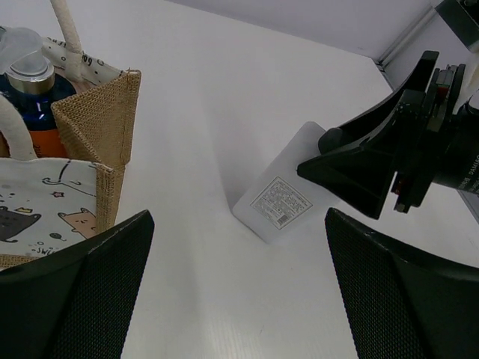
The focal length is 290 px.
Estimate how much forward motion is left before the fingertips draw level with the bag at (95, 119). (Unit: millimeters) 101 mm forward.
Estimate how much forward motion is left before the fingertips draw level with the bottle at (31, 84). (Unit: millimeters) It's 85 mm.
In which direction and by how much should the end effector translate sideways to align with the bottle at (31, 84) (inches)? My estimate is 5.2 in to the left.
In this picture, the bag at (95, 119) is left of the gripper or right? From what I can see, left.
